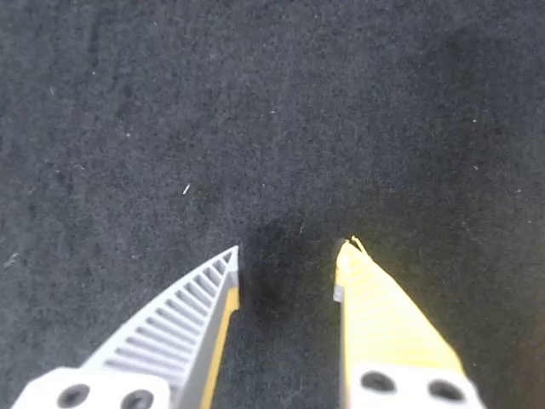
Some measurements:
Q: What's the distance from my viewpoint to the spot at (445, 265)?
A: 14.1 centimetres.
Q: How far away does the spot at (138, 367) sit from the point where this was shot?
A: 7.9 centimetres.
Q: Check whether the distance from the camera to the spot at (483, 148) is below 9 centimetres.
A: No.
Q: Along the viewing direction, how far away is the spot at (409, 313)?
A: 9.3 centimetres.
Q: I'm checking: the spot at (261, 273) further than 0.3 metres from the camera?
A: No.
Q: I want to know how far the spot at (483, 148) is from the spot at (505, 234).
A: 3.2 centimetres.
